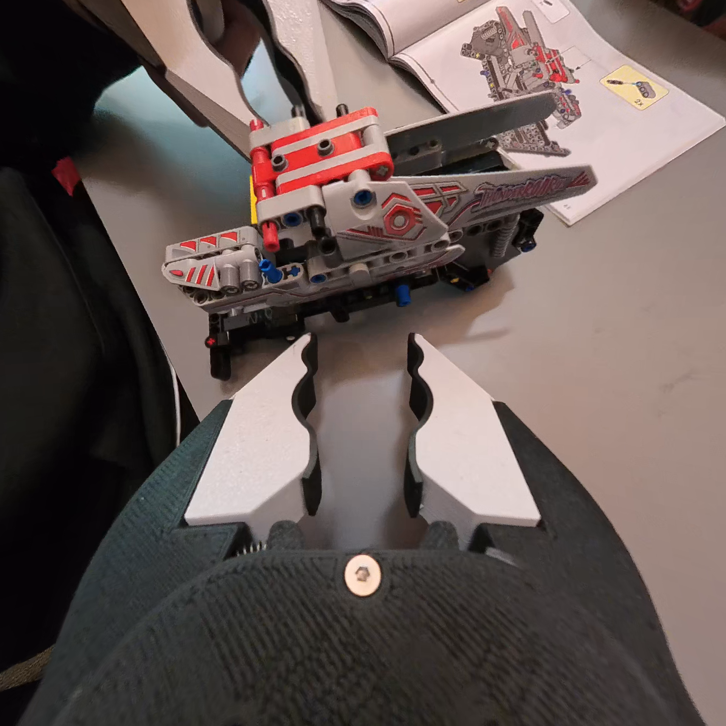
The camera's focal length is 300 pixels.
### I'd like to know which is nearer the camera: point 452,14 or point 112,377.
Going with point 112,377.

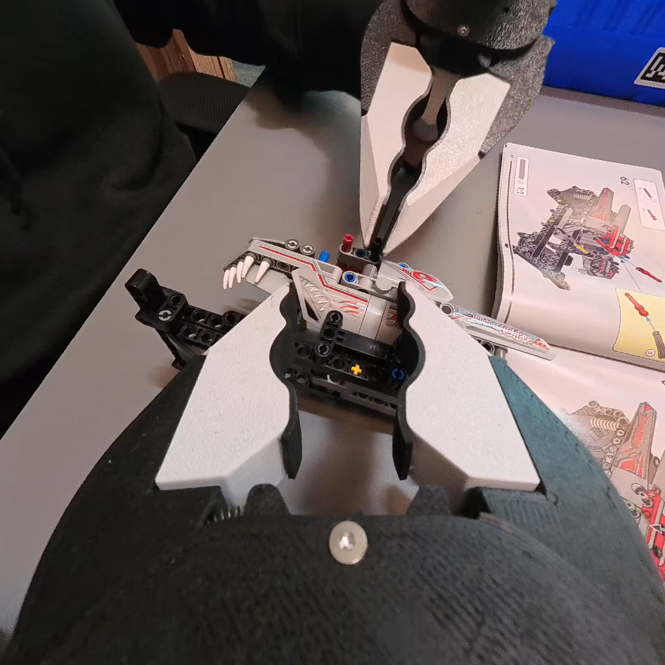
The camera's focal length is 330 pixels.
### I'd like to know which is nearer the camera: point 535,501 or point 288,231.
Going with point 535,501.

